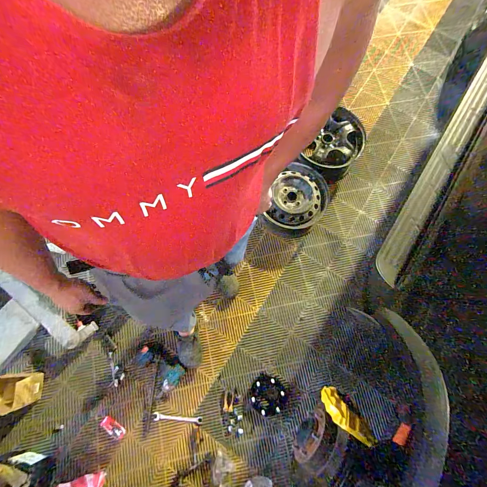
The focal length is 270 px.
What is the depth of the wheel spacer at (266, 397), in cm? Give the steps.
Endpoints: (265, 373), (265, 417)
Real size ≈ 20.8 cm
Apparent size = 417 − 373 = 44 px
Depth = focal length × real size / apparent size = 270 × 20.8 / 44 = 127.6 cm
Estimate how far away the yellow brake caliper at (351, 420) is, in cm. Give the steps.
Endpoints: (321, 389), (373, 446)
Real size ≈ 26.2 cm
Apparent size = √((373 − 321)² + (446 − 389)²) = 77 px
Depth = focal length × real size / apparent size = 270 × 26.2 / 77 = 91.9 cm
